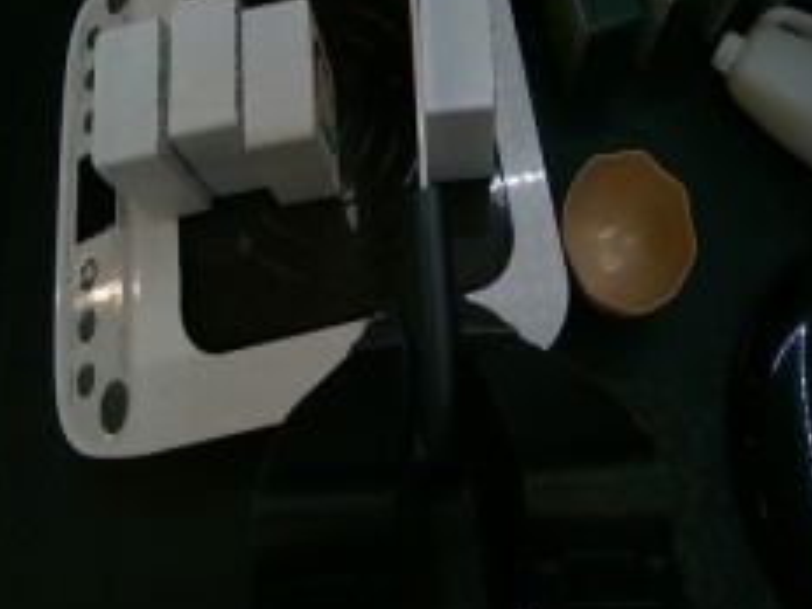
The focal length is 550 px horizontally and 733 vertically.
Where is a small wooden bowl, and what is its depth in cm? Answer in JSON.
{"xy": [631, 222], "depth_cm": 19.9}
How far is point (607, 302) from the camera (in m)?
0.184
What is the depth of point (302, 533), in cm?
7.1
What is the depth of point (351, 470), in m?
0.073
